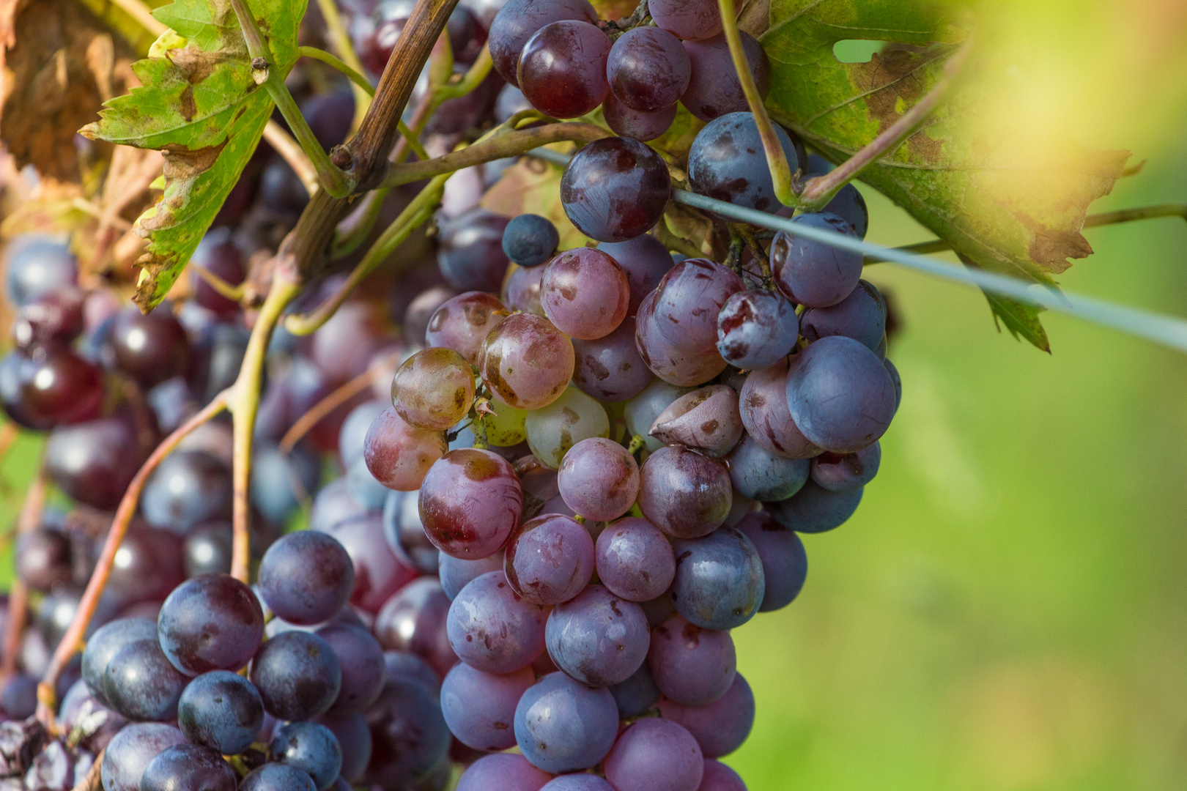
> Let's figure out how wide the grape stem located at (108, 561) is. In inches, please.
I'd put it at 0.1 in.
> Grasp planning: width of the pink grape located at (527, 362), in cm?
Maybe 1.3 cm.
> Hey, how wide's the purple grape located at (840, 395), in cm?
Around 1.4 cm across.
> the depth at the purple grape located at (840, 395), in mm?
Maybe 143 mm.
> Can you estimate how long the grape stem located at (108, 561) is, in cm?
6.6 cm end to end.
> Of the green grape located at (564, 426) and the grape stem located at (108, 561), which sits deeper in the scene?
The grape stem, I'd say.
